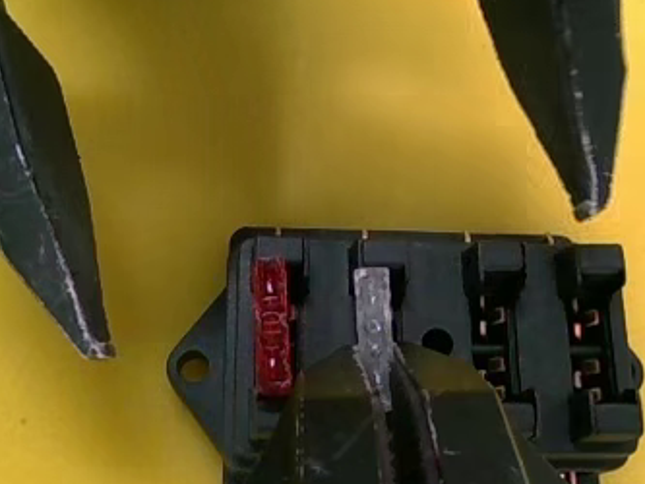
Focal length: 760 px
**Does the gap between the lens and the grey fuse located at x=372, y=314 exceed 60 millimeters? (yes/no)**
Yes

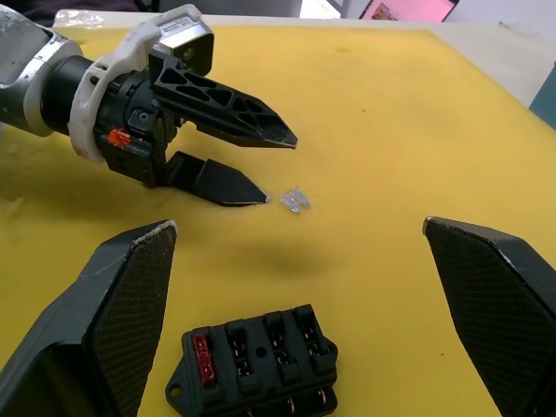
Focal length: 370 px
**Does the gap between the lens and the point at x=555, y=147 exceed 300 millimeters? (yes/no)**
Yes

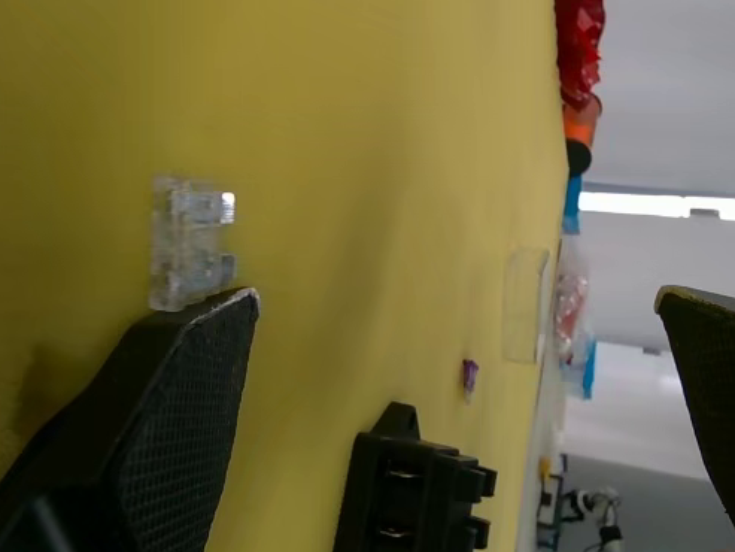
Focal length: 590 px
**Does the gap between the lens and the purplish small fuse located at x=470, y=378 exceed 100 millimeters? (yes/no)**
Yes

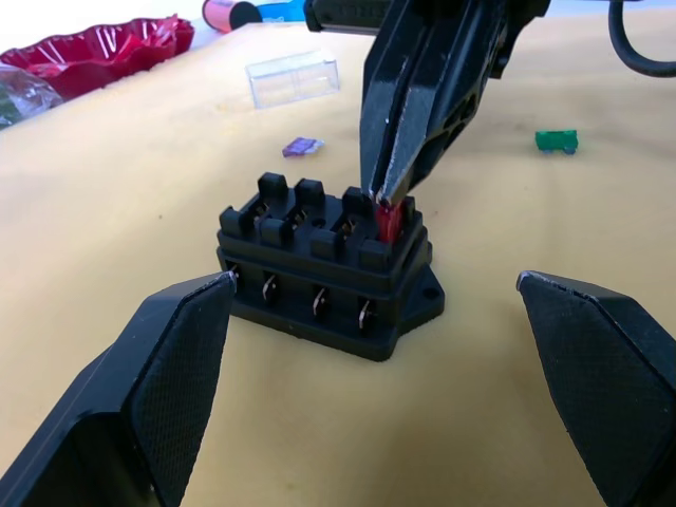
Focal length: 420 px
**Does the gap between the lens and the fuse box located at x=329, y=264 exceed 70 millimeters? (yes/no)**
Yes

